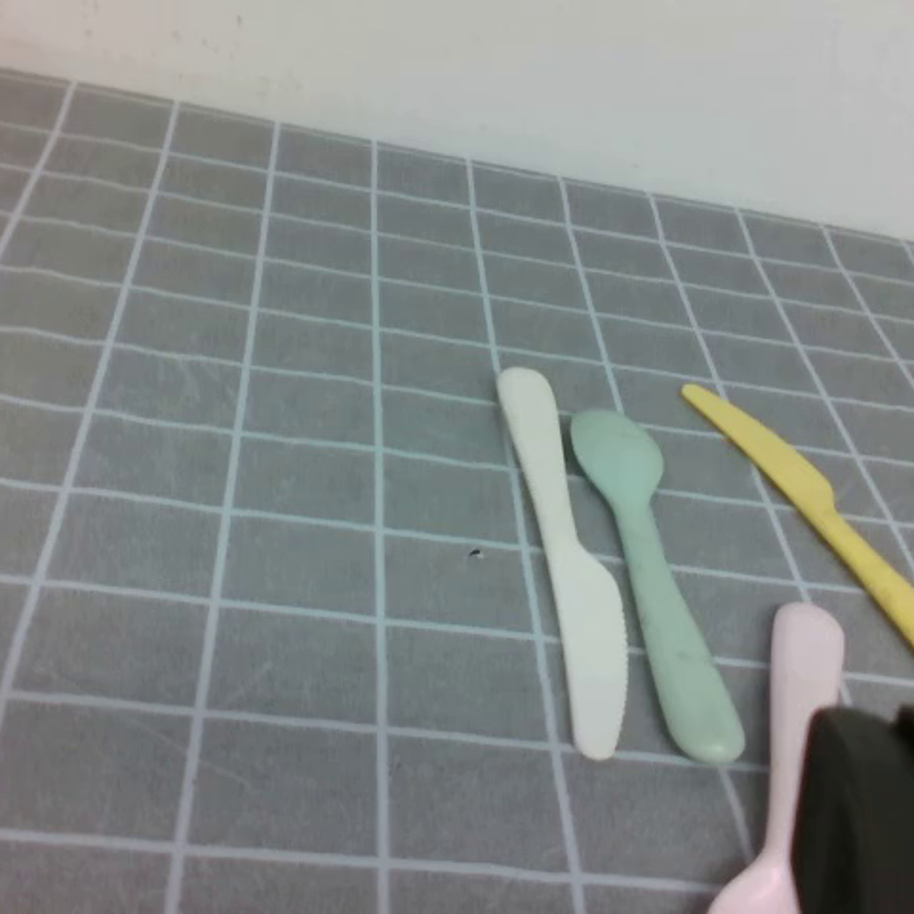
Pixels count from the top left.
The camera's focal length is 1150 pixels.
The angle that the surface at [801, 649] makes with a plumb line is 83°.
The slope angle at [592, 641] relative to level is 4°.
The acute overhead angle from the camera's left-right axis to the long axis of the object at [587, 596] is 83°.
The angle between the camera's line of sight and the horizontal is 38°.
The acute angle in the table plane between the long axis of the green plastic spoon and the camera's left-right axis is 81°.
